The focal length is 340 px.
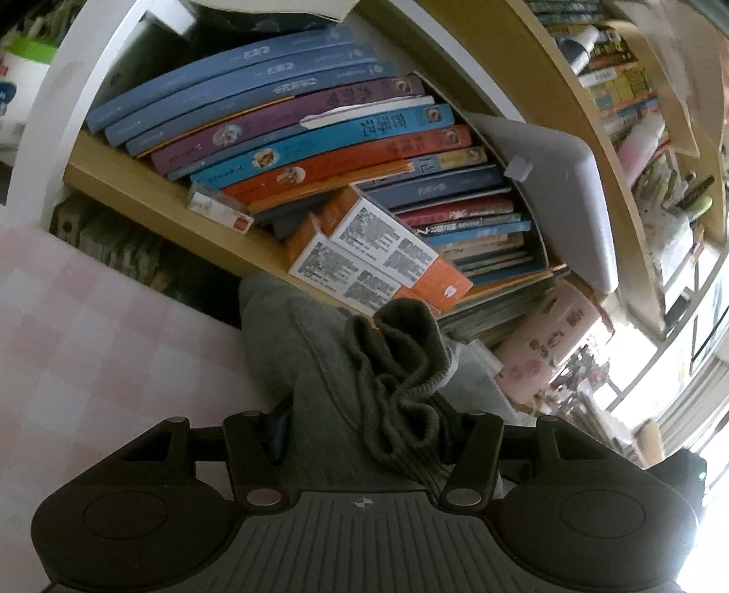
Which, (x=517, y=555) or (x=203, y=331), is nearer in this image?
(x=517, y=555)

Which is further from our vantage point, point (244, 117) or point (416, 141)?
point (416, 141)

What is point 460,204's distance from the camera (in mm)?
314

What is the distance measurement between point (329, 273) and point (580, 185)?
217mm

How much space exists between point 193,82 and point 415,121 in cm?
19.0

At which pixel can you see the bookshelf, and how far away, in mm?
(137, 191), 187 mm

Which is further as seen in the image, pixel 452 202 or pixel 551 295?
pixel 551 295

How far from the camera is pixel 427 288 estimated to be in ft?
0.958

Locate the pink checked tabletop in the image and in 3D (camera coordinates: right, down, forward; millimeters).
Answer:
[91,341], at (-135, 13, 128)

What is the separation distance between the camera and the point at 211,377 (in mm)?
173

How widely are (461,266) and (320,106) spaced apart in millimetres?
224

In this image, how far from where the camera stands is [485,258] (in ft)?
1.241

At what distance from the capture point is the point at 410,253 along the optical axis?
26.8cm

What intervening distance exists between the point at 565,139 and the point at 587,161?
0.025 metres

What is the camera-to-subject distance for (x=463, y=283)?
0.993 ft

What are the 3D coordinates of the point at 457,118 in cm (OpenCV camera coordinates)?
(8.7, -18.5, 27.5)

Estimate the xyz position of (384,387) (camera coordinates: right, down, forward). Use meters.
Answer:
(0.007, 0.026, 0.121)

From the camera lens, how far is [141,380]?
0.137 m

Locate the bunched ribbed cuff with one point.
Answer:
[401,387]

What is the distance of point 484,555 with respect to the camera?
1.69 inches
